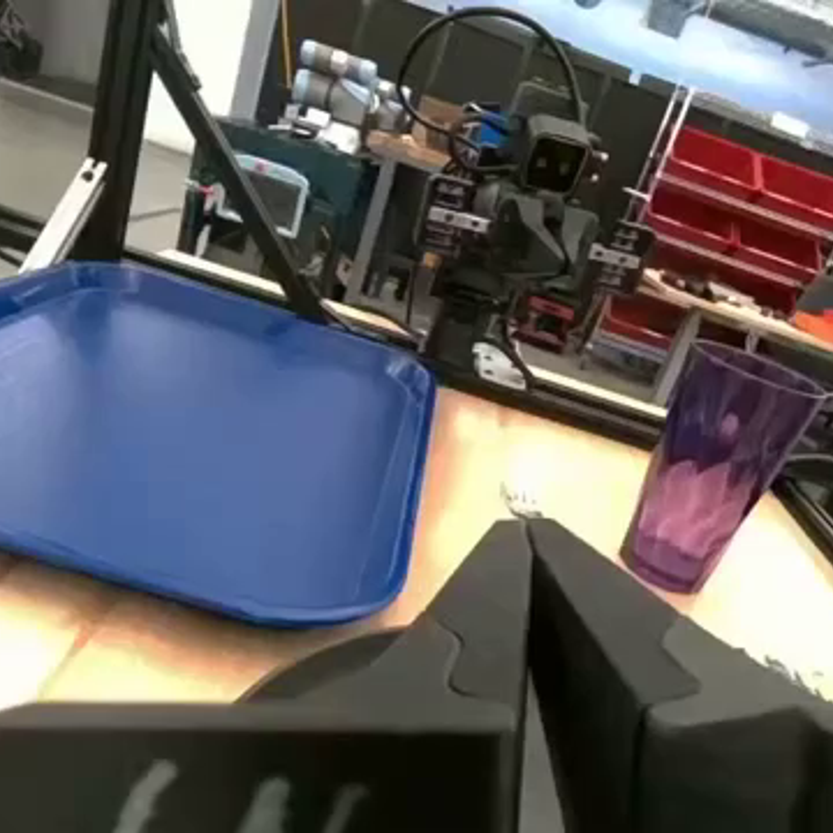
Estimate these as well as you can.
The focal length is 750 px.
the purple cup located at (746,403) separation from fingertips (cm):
37
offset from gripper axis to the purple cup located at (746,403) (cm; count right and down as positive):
[17, 9]
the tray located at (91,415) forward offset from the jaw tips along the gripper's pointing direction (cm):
34
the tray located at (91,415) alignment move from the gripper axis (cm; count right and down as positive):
[-23, 10]
